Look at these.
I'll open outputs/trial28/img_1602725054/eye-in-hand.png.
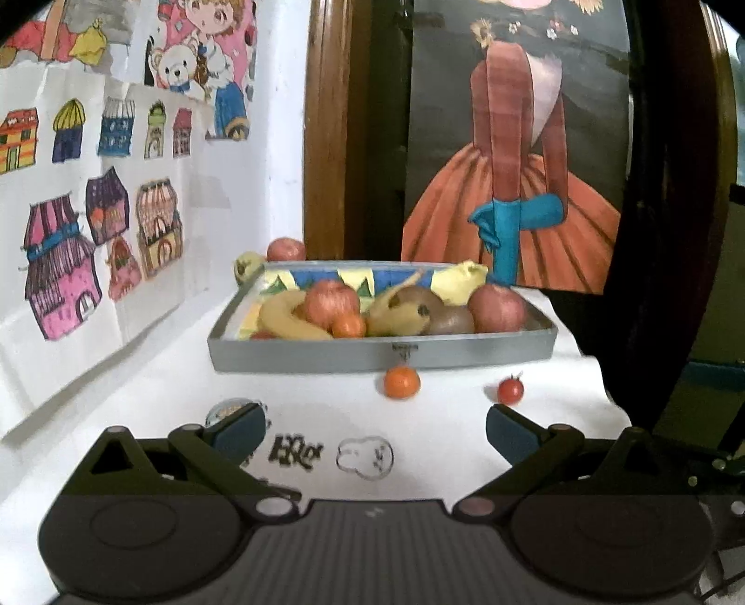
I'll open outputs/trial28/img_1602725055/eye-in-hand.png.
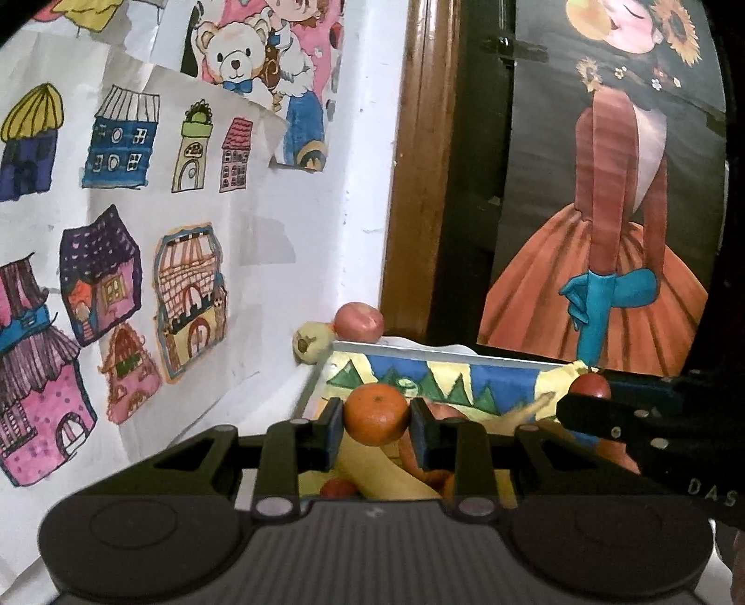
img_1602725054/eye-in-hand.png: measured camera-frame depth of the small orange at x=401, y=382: 0.283 m
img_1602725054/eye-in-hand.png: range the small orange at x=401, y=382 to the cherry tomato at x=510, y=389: 0.095 m
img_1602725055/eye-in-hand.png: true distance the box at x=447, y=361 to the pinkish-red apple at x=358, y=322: 0.128 m
